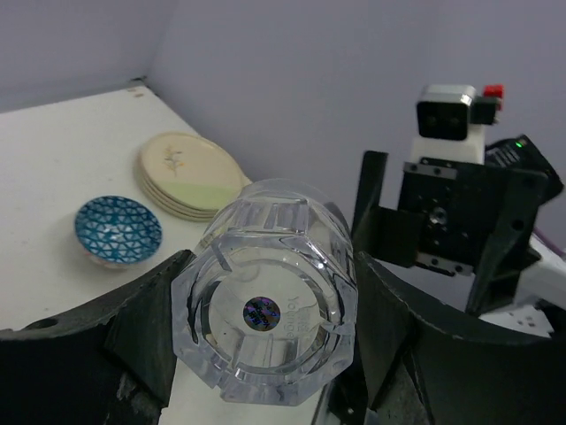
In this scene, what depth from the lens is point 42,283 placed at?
1.433ft

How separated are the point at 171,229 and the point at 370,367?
556 mm

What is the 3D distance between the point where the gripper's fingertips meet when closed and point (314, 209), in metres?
0.03

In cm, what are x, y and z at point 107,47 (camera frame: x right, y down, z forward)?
(-34.4, -31.8, 64.7)

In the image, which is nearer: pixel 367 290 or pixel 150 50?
pixel 367 290

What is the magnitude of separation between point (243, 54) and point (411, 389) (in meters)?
0.78

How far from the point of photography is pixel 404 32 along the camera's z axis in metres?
0.62

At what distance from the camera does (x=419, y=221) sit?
0.30 meters

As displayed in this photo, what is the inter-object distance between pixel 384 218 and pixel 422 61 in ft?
1.48

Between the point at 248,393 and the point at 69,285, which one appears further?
the point at 69,285

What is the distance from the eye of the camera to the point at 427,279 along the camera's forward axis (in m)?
0.81

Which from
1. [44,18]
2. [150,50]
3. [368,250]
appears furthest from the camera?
[150,50]

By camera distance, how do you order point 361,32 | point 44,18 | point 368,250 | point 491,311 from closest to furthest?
point 491,311 < point 368,250 < point 44,18 < point 361,32

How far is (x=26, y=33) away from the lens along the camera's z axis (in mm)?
498

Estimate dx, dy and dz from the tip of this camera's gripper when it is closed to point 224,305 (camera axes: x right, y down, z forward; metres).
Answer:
(-0.015, 0.007, -0.026)

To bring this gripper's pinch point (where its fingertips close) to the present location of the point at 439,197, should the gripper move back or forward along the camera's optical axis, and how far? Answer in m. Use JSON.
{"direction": "forward", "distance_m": 0.146}

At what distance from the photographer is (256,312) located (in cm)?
12.3

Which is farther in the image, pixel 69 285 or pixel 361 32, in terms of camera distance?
pixel 361 32

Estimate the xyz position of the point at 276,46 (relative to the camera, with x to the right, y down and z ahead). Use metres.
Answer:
(-0.025, -0.349, 0.709)

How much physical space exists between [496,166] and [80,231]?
0.49 metres

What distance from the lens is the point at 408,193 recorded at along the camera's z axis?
0.31 m

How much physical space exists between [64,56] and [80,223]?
318 millimetres

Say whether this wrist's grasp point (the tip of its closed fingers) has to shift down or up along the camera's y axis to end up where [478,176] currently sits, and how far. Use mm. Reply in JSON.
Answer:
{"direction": "up", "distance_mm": 55}

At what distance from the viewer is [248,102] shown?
785 mm

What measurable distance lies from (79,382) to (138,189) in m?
0.61

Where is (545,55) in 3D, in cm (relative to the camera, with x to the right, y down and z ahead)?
(42.3, -26.3, 56.2)

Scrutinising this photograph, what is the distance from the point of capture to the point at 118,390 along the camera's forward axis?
77 mm
